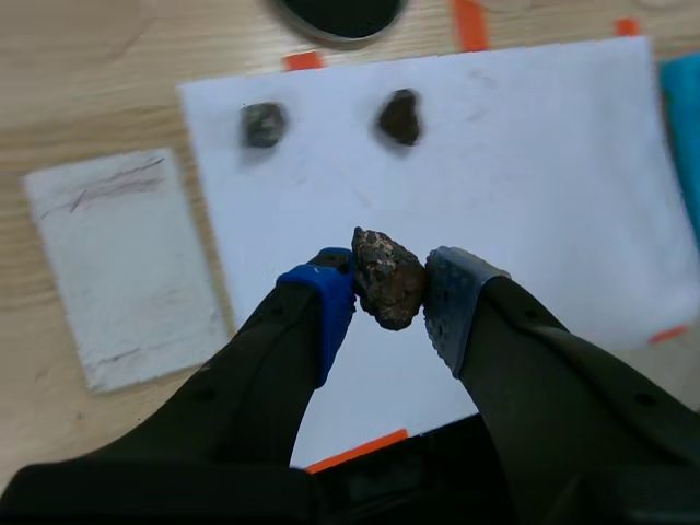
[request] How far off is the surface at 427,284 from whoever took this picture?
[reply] Roughly 135mm
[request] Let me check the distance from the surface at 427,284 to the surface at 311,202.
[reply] Roughly 105mm
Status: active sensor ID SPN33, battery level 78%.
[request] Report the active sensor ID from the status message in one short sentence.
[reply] The active sensor ID is SPN33.
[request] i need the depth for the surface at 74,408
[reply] Roughly 196mm
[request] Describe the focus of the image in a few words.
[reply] Slightly blurry, especially the background
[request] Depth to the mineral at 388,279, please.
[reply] Roughly 126mm
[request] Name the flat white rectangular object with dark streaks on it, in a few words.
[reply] A streak plate, or similar white tile
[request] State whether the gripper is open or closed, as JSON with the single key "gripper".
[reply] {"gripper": "closed"}
